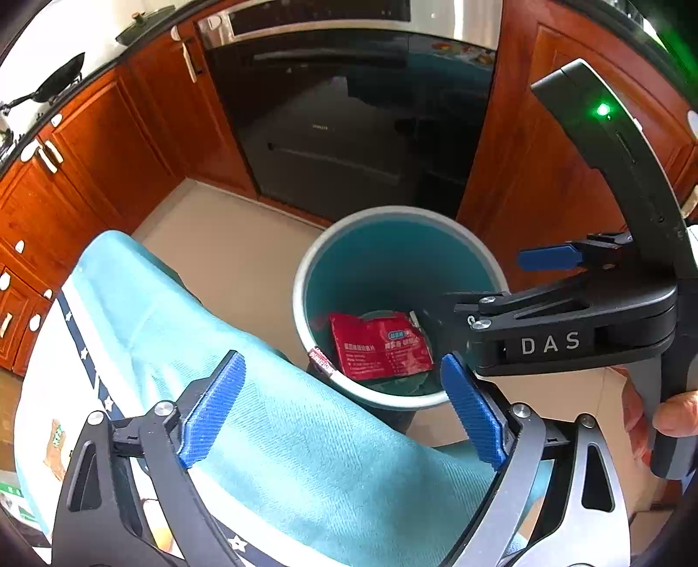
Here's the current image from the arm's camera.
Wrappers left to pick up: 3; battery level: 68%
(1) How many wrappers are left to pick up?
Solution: There are 3 wrappers left to pick up.
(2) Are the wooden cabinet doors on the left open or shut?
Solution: Shut
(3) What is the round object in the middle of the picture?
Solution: It is a bin or bucket with a light rim.
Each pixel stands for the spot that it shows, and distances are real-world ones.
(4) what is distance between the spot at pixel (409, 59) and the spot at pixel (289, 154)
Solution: 38.8 cm.
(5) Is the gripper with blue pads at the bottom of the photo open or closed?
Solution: The gripper is open.
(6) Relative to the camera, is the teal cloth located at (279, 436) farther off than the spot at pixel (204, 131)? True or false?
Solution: False.
